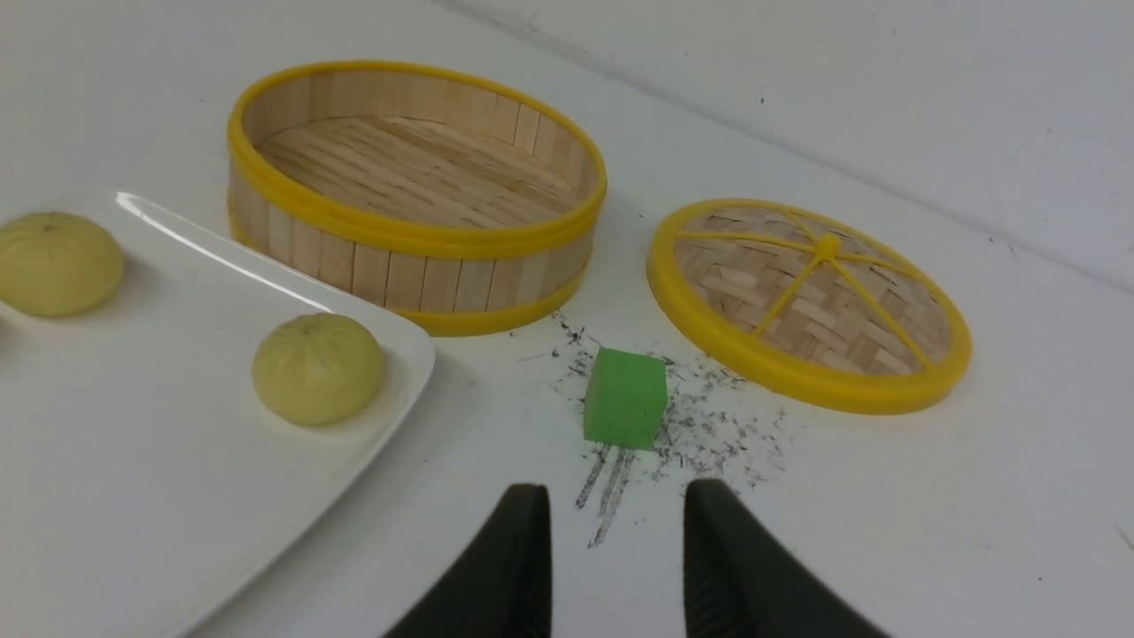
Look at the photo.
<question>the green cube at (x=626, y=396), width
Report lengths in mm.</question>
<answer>41 mm.</answer>
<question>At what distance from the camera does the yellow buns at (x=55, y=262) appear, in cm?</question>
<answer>36.7 cm.</answer>
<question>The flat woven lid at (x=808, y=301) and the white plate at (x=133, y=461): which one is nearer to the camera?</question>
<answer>The white plate.</answer>
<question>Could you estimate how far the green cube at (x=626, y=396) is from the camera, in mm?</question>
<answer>387 mm.</answer>
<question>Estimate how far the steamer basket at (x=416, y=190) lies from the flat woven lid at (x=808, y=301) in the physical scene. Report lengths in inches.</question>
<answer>10.0 in.</answer>
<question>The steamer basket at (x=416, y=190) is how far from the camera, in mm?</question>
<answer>507 mm.</answer>
